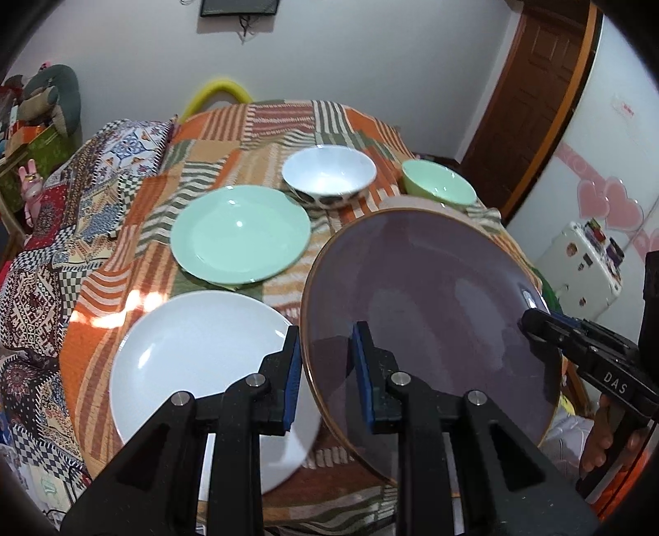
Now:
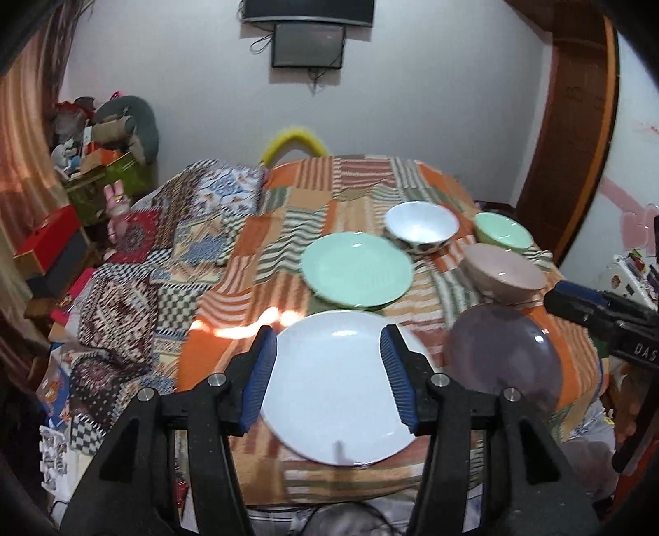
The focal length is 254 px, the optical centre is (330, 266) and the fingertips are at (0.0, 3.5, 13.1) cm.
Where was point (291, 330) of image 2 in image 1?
[145, 320]
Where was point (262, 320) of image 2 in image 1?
[127, 307]
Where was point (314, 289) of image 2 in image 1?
[181, 263]
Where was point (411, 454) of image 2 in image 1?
[289, 493]
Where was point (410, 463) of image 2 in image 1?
[292, 504]
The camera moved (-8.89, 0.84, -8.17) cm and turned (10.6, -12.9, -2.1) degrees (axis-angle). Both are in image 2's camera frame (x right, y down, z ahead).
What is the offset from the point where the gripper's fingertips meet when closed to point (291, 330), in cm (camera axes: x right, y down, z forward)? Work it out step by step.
In image 1: (145, 320)
Lens distortion: too large to triangulate
Estimated depth: about 30.2 cm
Right of the camera: about -4.8 cm
Down from the camera: about 7.8 cm
From the fingertips = (right, down, depth) - fingertips = (-4.8, 7.8, 30.2) - (0.0, 3.5, 13.1) = (-4.8, 4.3, 17.1) cm
Would closing now pinch that exact spot? no
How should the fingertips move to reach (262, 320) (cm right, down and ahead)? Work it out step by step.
In image 1: (127, 307)
Lens distortion: too large to triangulate
Estimated depth: about 33.0 cm
Right of the camera: about -9.2 cm
Down from the camera: about 7.4 cm
From the fingertips = (right, down, depth) - fingertips = (-9.2, 7.4, 33.0) - (0.0, 3.5, 13.1) = (-9.2, 3.9, 19.9) cm
Would closing now pinch that exact spot? no
